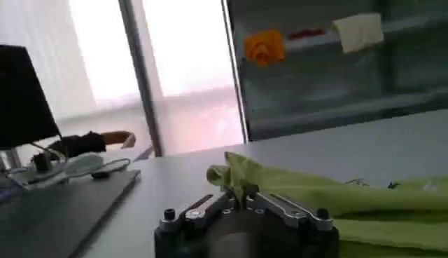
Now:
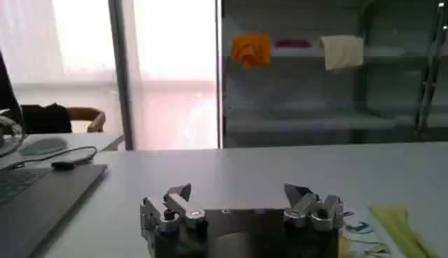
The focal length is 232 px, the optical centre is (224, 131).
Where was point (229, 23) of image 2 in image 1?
[239, 27]
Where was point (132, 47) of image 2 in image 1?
[152, 68]
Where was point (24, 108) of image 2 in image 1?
[65, 139]
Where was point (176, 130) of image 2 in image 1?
[203, 140]
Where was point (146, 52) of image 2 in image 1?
[165, 71]
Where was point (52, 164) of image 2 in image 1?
[92, 175]
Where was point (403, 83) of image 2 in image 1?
[436, 53]
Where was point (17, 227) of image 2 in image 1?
[66, 225]
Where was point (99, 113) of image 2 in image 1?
[129, 134]
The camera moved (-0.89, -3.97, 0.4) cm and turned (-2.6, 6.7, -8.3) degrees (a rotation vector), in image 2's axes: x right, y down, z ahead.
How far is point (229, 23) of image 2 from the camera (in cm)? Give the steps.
Same point in image 1: (239, 27)
Lens distortion: small
Corrected for the turn = (239, 27) rotated by (2.6, -6.7, 8.3) degrees = (228, 16)
Disparity in y = 16 - 23 = -7 px, too small to triangulate
Depth by eye ≈ 141.4 cm
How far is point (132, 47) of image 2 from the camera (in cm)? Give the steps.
Same point in image 1: (152, 68)
Lens distortion: small
Corrected for the turn = (152, 68) rotated by (2.6, -6.7, 8.3) degrees = (131, 41)
Disparity in y = 41 - 47 = -6 px, too small to triangulate
Depth by eye ≈ 161.5 cm
